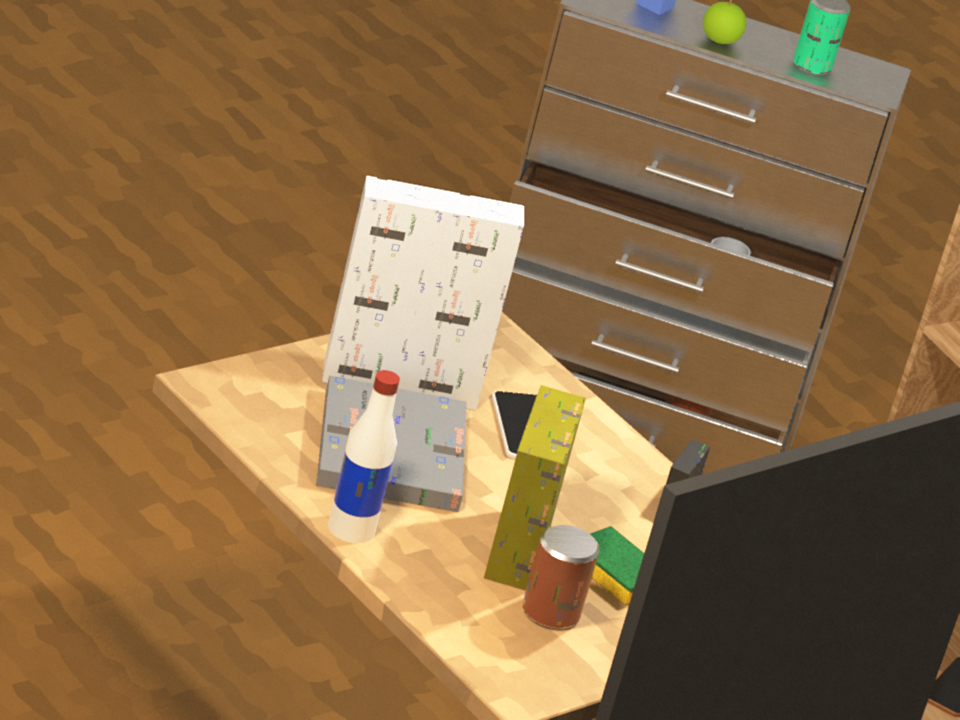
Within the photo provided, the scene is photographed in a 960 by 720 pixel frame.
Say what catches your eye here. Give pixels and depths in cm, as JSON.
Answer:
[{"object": "can", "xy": [560, 576], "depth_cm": 441.9}, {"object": "bottle", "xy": [366, 465], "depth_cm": 446.3}]

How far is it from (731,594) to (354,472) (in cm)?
57.1

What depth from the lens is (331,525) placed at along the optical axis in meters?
4.532

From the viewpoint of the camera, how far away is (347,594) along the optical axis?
5.754m

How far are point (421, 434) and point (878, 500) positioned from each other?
73.4 cm

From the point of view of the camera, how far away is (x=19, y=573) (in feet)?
18.438

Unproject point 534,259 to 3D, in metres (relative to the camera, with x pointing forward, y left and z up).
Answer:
(6.130, -0.092, 0.169)

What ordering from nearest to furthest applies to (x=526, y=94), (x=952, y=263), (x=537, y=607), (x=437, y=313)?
(x=537, y=607), (x=437, y=313), (x=952, y=263), (x=526, y=94)

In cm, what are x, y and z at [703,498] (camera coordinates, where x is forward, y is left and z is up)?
(398.7, -24.4, -15.1)

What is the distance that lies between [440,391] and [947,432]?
2.761ft

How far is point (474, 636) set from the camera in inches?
174.00

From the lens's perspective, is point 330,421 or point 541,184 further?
point 541,184

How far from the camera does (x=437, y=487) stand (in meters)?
4.617

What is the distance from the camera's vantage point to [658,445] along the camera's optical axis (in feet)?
20.281

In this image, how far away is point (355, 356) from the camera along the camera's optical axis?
15.713 feet

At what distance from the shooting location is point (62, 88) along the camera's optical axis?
6.888m

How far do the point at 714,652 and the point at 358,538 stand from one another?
55.6cm

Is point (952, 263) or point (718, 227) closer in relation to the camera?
point (952, 263)
